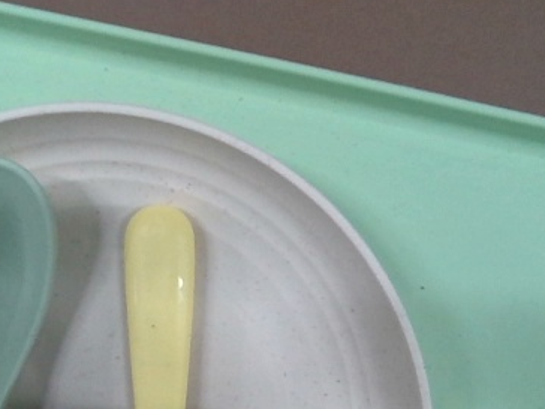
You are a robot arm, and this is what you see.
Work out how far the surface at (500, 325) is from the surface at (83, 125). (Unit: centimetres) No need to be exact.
~15 cm.
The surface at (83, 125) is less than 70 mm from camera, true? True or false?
False.
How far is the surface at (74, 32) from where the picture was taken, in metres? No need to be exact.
~0.19 m.
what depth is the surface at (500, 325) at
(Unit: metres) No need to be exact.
~0.19 m.
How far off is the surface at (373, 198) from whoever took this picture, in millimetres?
~191 mm.
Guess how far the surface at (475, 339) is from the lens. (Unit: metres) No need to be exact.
~0.19 m.
